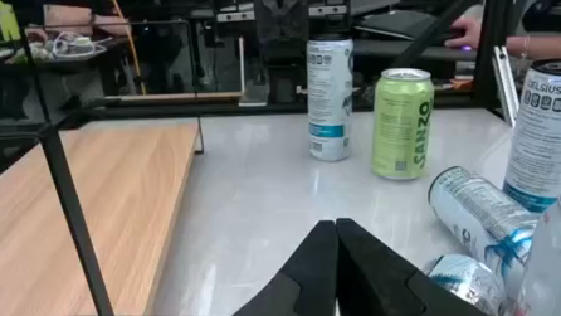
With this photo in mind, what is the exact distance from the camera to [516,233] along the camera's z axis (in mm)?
291

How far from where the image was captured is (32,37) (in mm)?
2150

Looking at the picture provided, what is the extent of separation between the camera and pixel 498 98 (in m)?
0.722

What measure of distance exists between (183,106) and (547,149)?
1.997 ft

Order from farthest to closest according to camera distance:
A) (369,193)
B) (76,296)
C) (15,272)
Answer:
(369,193) > (15,272) > (76,296)

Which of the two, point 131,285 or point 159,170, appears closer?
point 131,285

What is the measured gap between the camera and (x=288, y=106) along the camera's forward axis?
735 millimetres

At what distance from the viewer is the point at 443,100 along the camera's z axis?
2.448ft

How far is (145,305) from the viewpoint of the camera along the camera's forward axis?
25.5cm

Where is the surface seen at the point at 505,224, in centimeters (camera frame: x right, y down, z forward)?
(17.2, 5.1, 30.4)

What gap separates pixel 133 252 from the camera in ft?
1.003

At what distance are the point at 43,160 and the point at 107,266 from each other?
0.238m

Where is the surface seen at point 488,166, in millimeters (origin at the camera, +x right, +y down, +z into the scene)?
(266, 11, 510)

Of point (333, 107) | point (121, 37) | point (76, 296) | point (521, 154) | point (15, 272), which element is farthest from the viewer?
point (121, 37)

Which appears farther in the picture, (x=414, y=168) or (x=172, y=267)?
(x=414, y=168)

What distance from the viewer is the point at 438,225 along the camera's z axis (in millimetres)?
397

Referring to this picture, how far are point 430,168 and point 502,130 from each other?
200mm

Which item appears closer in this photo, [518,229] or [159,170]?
[518,229]

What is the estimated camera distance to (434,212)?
1.385ft

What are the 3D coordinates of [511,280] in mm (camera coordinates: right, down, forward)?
(167, 88, 286)

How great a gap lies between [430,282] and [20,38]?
253.3cm

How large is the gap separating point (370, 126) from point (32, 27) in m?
2.186

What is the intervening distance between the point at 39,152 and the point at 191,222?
0.216 metres
